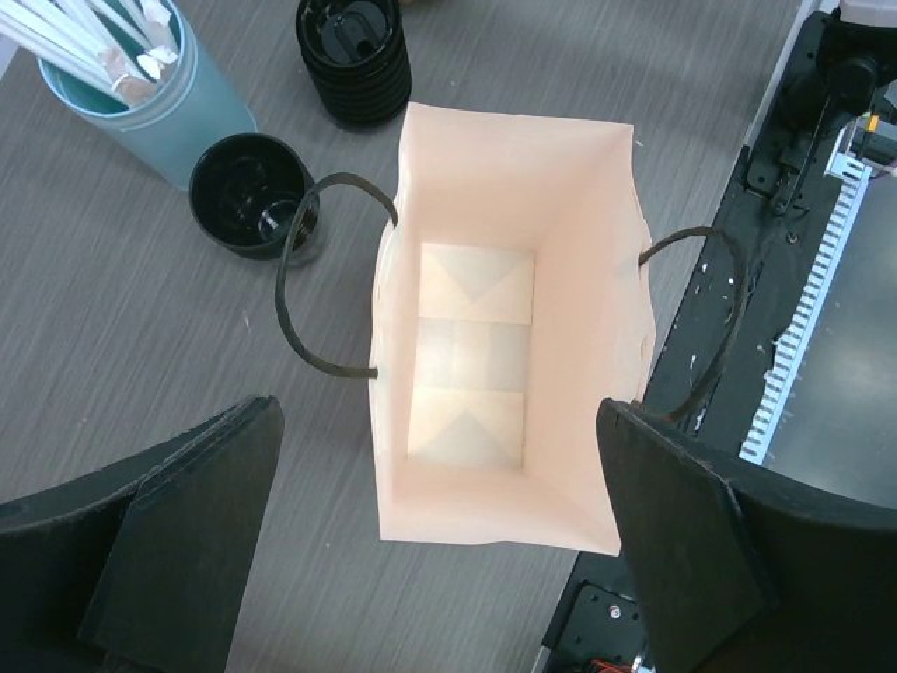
[request] From the wrist camera's view, toward which side should the paper bag seen at (515, 318) be moved to get in line with the gripper?
[reply] left
[request] Which horizontal side of the black cup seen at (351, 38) does the robot's hand occupy in the photo?
[reply] right
[request] Would the fingertips undershoot the level of the black cup were the gripper moved 100 cm forward along its axis? (yes/no)
[reply] no
[request] Using the paper bag seen at (515, 318) as the origin, is the black cup up or down along the image's vertical axis?
[reply] up
